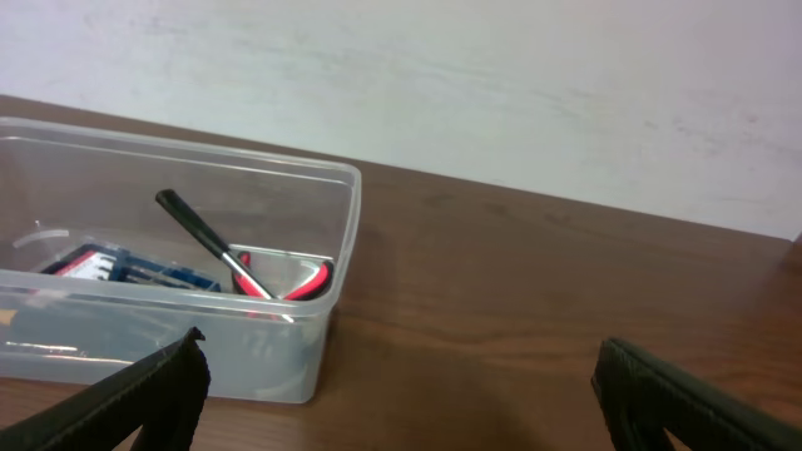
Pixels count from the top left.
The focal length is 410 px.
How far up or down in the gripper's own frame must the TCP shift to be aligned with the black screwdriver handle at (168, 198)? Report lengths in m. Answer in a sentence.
You'd move 0.046 m down.
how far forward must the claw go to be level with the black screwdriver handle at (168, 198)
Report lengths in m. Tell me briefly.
Roughly 0.233 m.
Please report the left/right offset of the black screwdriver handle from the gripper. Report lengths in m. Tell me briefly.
0.187 m to the left, more or less.
